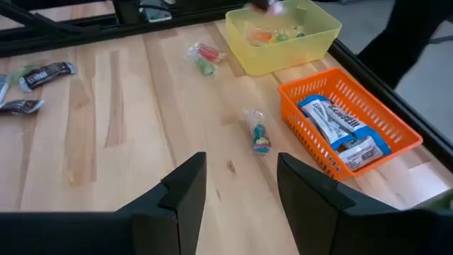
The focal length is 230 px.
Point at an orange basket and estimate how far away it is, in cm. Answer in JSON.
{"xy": [330, 83], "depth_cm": 36.2}
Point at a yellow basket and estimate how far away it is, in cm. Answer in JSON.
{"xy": [263, 59], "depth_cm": 39.2}
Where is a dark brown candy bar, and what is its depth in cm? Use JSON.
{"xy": [44, 74], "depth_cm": 40.4}
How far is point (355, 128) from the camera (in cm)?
31.3
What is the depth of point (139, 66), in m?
0.43
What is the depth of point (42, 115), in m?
0.36
